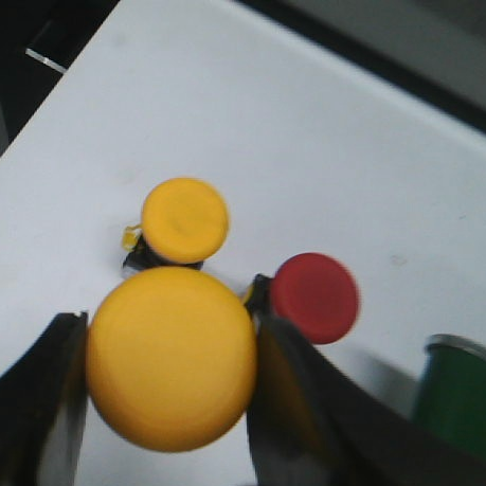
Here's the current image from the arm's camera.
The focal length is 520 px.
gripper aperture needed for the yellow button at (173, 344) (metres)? I'd say 0.038 m.
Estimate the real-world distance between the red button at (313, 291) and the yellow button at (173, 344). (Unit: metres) Looks like 0.116 m.
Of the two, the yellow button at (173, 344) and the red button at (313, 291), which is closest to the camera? The yellow button.
